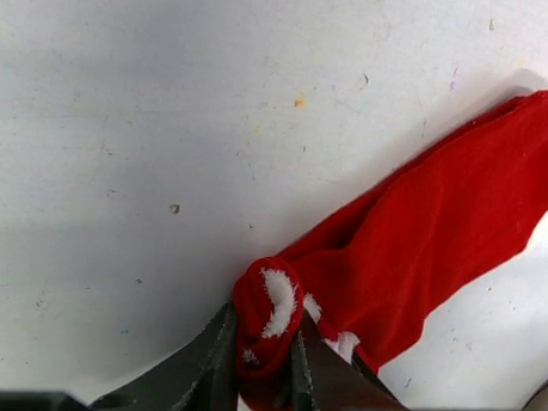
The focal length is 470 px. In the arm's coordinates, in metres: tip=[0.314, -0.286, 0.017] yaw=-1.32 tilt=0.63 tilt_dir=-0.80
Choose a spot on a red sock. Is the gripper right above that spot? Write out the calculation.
Red sock: pixel (461, 208)
Spot straight below the gripper: (254, 301)
Error right in the picture: about 0.084 m
Error up in the picture: about 0.017 m
Picture right, in the arm's axes = (cos(yaw), sin(yaw)) = (cos(-1.32), sin(-1.32)) = (0.248, -0.969)
Picture up, in the arm's axes = (-sin(yaw), cos(yaw)) = (0.969, 0.248)
Move = error right * picture right + error up * picture up = 0.084 * (0.248, -0.969) + 0.017 * (0.969, 0.248) = (0.037, -0.077) m
Target = tip + move = (0.314, -0.286) + (0.037, -0.077) = (0.351, -0.363) m
Distance to move = sqrt(0.037^2 + (-0.077)^2) = 0.085 m
Lined up (within 0.02 m)? 0.085 >= 0.02, so no
